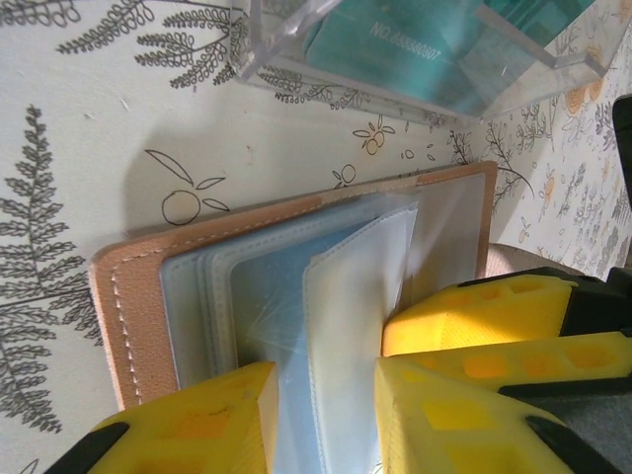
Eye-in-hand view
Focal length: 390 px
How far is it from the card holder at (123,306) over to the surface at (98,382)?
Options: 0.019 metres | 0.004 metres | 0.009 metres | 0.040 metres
0.019 metres
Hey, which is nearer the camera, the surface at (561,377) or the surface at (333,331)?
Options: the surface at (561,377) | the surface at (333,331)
the surface at (561,377)
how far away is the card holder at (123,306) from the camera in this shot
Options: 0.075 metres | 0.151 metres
0.075 metres
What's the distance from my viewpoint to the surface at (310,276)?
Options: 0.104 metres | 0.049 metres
0.104 metres
